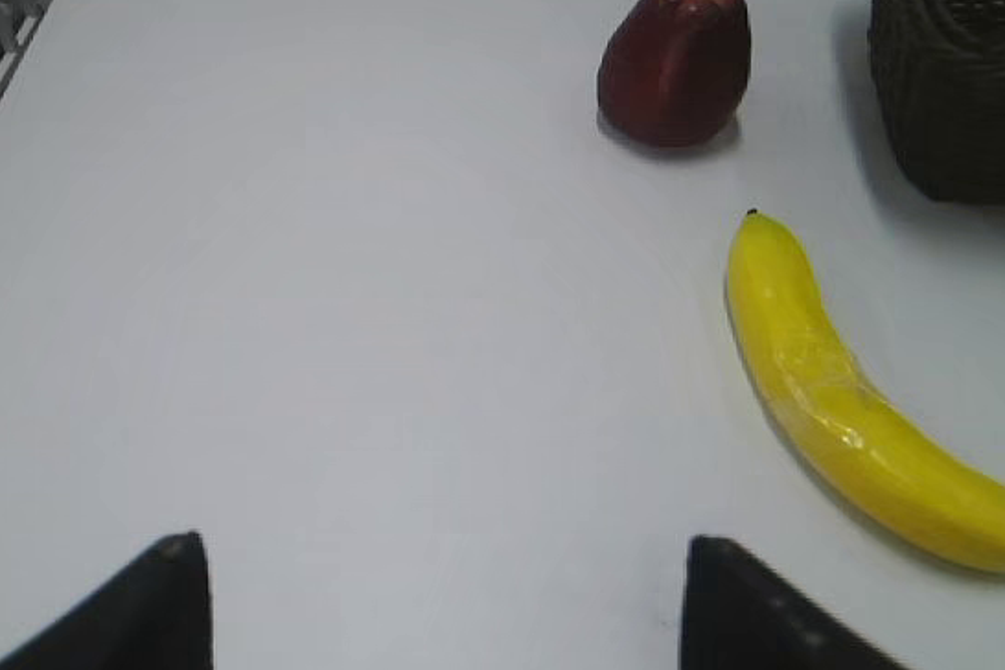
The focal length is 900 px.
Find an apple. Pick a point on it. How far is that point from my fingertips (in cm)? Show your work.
Where the fingertips would meet: pixel (445, 605), depth ≈ 12.0 cm
Apple: pixel (674, 72), depth ≈ 46.3 cm
Ahead = object depth − fingertip depth = 46.3 − 12.0 = 34.3 cm
Right of the fingertips ≈ 12.3 cm
Down from the fingertips ≈ -17.9 cm
Total distance = √(ahead² + right² + down²) = √(34.3² + 12.3² + (-17.9)²) = 40.6 cm
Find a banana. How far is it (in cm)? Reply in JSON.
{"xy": [834, 415], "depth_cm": 36.4}
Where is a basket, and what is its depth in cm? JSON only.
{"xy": [941, 28], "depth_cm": 41.2}
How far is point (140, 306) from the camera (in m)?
0.448
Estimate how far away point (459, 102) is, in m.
0.535
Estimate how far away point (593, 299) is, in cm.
44.3
